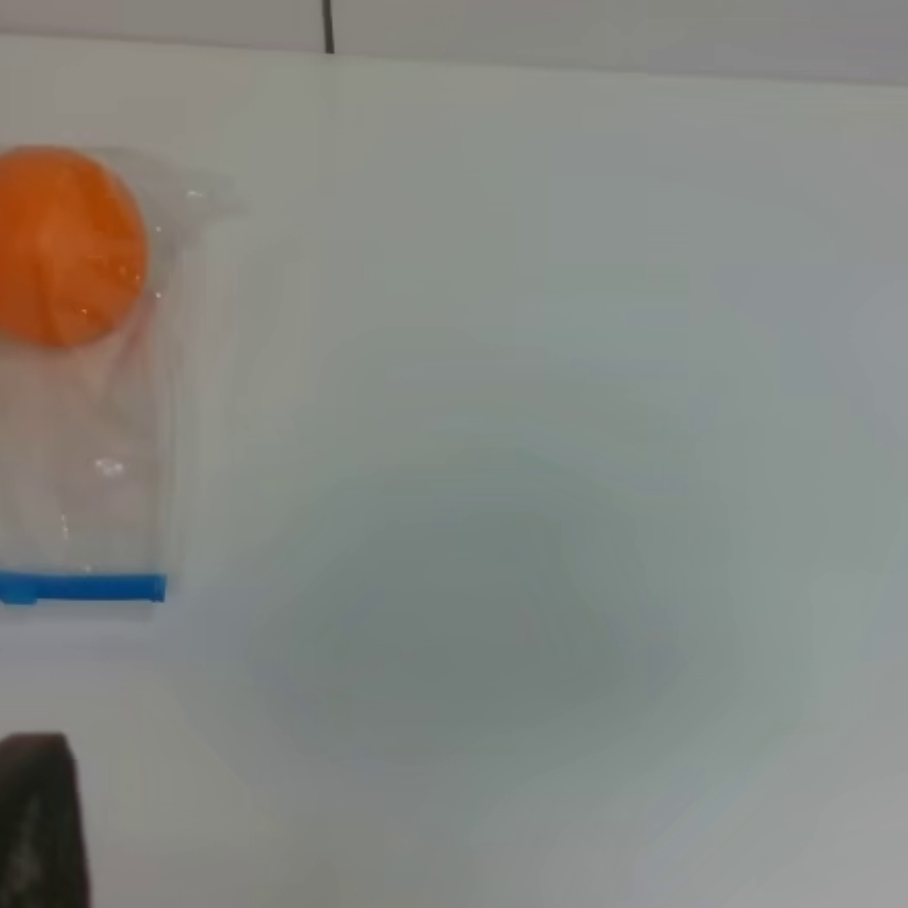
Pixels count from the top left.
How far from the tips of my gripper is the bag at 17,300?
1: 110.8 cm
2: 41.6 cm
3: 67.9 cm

2: 41.6 cm

